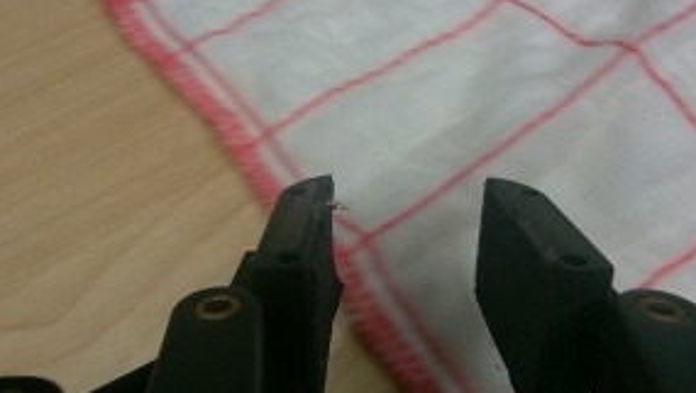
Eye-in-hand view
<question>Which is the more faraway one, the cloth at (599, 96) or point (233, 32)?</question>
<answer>Point (233, 32).</answer>
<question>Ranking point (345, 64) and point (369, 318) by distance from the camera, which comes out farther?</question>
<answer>Point (345, 64).</answer>
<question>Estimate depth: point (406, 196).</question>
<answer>0.134 m.</answer>
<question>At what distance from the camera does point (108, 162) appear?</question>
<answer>0.153 m.</answer>
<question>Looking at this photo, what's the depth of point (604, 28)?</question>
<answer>0.153 m.</answer>
